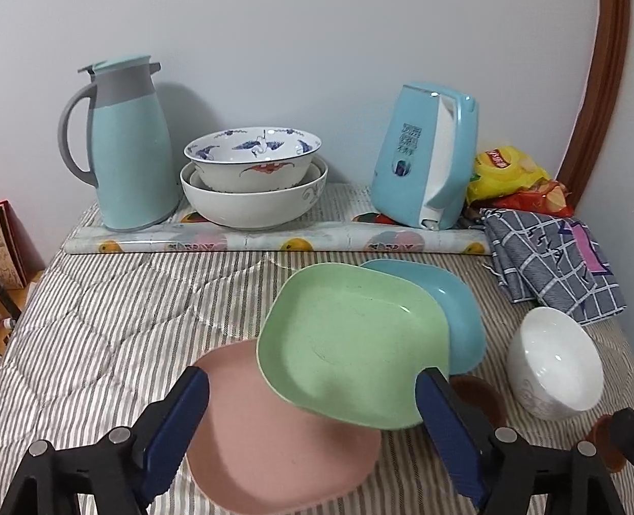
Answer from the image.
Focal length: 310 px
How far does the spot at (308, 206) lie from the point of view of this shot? Looks like 0.389m.
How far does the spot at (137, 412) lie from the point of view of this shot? Looks like 0.214m.
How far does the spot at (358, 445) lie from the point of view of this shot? Looks like 0.202m.
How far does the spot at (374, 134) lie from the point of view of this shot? Looks like 0.503m.
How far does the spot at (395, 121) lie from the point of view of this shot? Looks like 0.403m.
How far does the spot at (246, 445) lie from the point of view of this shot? Looks like 0.206m.
